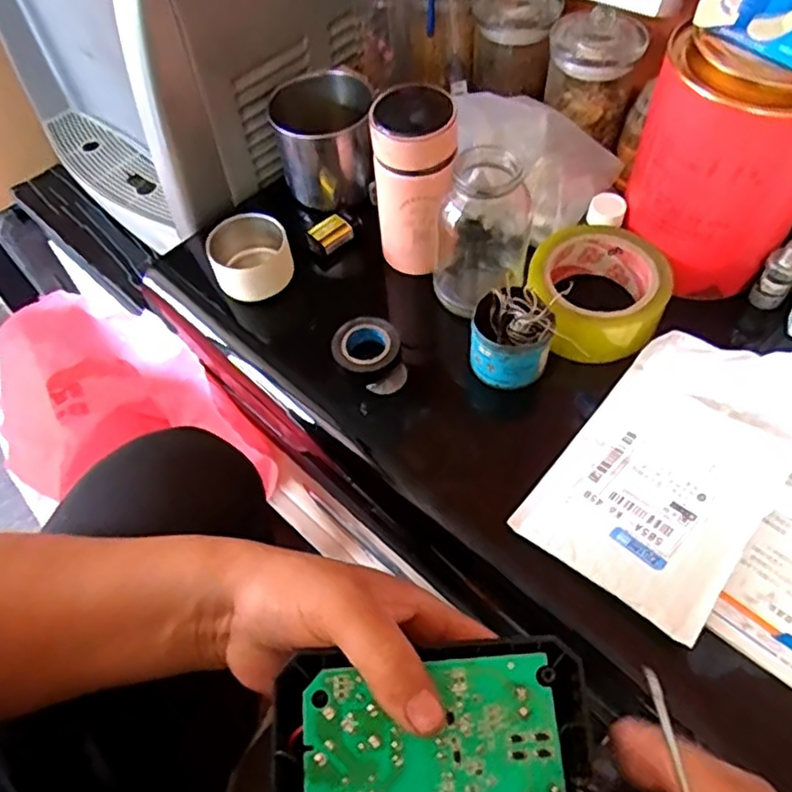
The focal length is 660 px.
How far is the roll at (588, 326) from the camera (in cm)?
52.1
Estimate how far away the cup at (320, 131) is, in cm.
60.6
